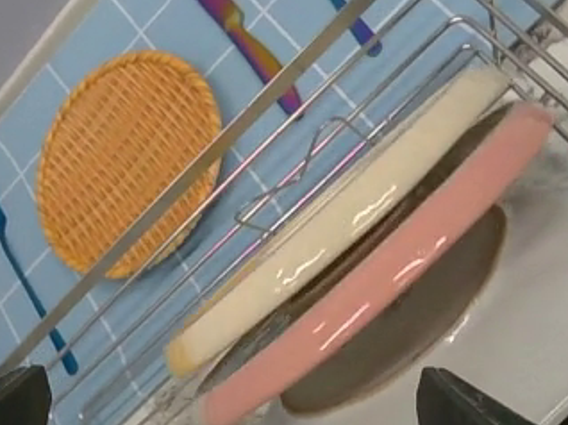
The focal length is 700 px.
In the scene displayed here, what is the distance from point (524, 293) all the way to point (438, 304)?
0.100ft

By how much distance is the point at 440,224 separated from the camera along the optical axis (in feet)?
0.66

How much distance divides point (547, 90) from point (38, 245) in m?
0.41

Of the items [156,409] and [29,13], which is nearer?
[156,409]

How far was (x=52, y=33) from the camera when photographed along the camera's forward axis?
65.9 cm

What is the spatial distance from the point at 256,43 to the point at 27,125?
0.24 m

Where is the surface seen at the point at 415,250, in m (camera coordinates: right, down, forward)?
(0.038, 0.011, 0.203)

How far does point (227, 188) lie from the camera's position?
511mm

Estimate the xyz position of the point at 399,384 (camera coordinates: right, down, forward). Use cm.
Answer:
(4.3, 6.4, 25.6)

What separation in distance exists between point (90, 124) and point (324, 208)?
0.38 metres

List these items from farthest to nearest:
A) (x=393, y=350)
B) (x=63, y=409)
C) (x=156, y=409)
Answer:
1. (x=63, y=409)
2. (x=156, y=409)
3. (x=393, y=350)

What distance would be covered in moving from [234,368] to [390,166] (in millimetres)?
103

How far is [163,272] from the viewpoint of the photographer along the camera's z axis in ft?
1.71

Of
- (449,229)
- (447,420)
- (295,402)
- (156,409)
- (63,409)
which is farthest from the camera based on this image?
(63,409)

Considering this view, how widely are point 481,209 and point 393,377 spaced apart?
3.31 inches

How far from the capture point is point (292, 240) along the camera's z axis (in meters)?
0.25

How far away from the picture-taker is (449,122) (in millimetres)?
249

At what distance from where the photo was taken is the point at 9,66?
67.3 centimetres

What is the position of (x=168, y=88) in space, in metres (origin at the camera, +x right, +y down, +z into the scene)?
(-0.087, -0.092, 0.539)

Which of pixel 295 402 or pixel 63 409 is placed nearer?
pixel 295 402

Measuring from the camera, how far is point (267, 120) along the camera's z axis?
1.673ft

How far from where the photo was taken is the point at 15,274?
59.4 centimetres

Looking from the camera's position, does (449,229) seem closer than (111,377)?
Yes
